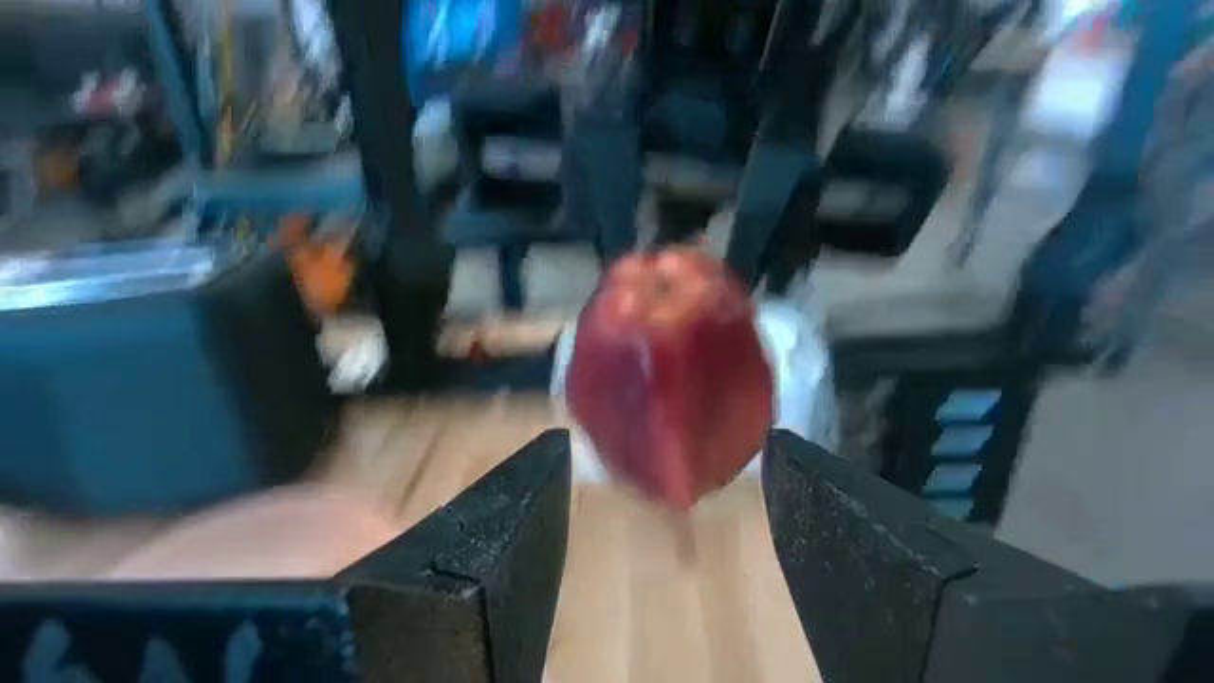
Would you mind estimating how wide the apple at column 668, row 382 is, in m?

Around 0.054 metres, I'd say.

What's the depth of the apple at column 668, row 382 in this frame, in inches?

Somewhere near 5.9 inches.

